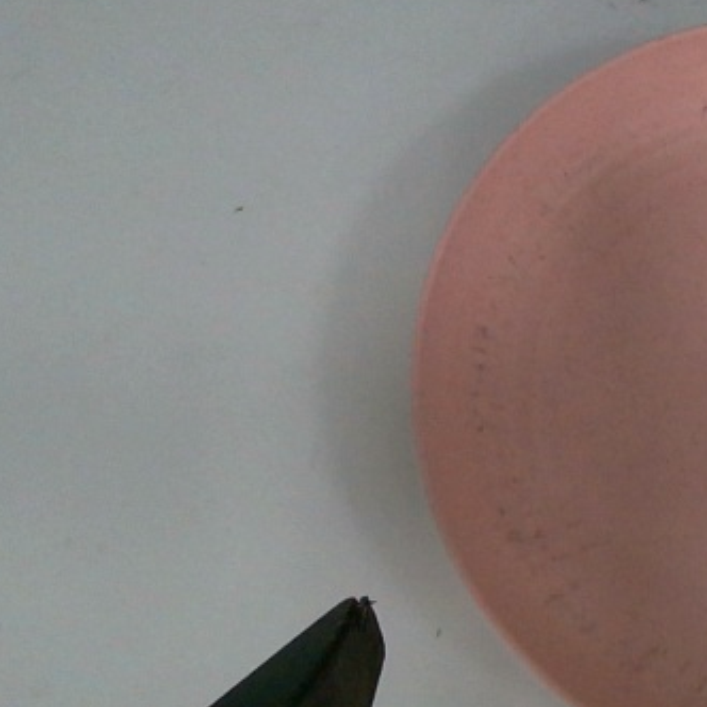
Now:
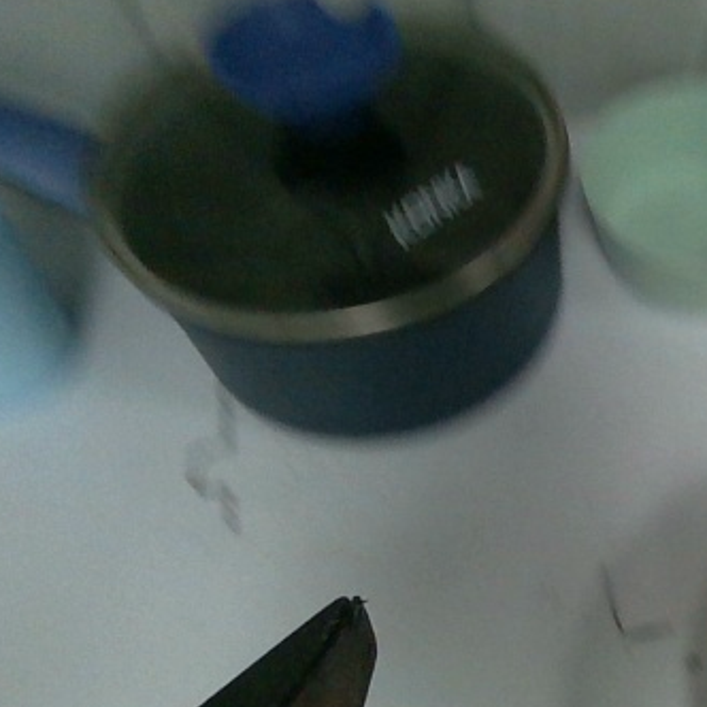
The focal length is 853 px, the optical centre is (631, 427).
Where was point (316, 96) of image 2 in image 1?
out of view
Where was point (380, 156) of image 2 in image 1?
out of view
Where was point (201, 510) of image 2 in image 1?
out of view
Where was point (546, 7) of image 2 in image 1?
out of view
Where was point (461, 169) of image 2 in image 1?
out of view
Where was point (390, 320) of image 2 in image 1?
out of view
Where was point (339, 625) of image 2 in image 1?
on the gripper
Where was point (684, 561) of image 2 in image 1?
out of view
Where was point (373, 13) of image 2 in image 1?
out of view
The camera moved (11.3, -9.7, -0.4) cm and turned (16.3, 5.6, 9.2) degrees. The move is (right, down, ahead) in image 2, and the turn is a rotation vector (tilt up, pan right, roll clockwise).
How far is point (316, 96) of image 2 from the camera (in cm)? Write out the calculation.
Match in image 1: out of view, so can't triangulate
Depth ≈ 27.0 cm
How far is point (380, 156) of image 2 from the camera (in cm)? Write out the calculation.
Match in image 1: out of view, so can't triangulate
Depth ≈ 30.3 cm
